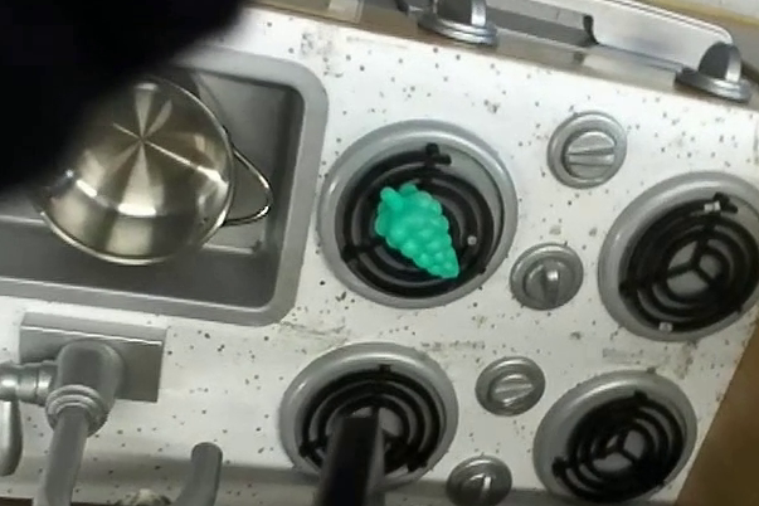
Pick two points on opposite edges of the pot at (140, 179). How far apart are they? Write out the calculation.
True size: about 12.8 cm
Edge pixels: (59, 237), (225, 127)
Size in pixels = sqrt((225 - 59)^2 + (237 - 127)^2) = 199 px
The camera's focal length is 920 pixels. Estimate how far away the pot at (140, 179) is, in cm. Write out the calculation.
Distance = focal length * true size / size in pixels = 920 * 12.8 / 199 = 59.2 cm
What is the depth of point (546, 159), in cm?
60.6
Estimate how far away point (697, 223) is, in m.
0.64
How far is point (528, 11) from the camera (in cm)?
68.4
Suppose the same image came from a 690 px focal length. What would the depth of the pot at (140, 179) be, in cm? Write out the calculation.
Distance = focal length * true size / size in pixels = 690 * 12.8 / 199 = 44.4 cm
